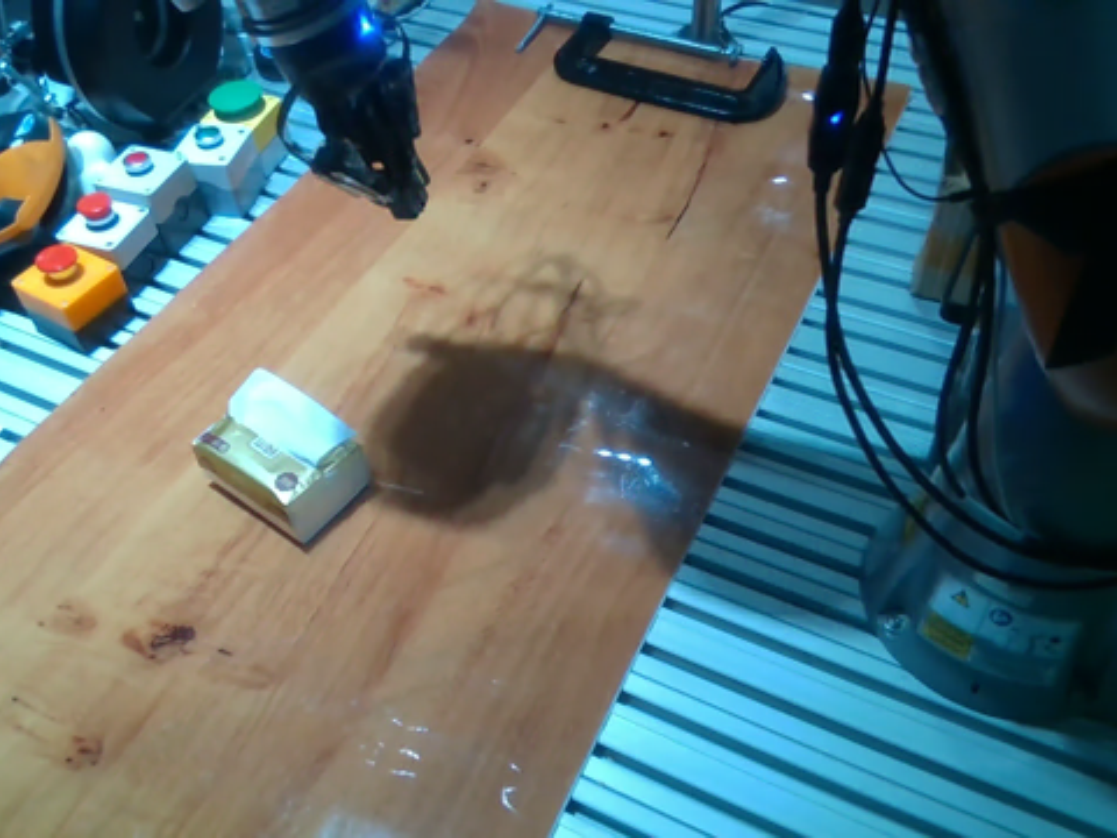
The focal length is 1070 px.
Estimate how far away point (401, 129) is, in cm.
80.6
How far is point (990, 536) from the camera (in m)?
0.680
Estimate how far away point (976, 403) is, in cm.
69.7
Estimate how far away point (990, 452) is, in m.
0.680
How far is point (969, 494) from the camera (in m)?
0.687
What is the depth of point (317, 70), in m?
0.723
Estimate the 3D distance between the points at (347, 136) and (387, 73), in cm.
7.0
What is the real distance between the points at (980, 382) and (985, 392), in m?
0.009
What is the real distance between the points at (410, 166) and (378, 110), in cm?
5.6
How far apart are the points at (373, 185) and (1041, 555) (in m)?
0.519
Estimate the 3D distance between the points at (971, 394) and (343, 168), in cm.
45.5
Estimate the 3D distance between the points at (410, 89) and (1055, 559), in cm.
56.2
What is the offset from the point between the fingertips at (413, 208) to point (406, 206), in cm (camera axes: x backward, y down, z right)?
1.9, 0.2, -0.3
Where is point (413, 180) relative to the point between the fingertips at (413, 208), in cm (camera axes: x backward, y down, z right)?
1.6, -1.9, 0.2
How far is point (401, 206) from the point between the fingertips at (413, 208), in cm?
2.6
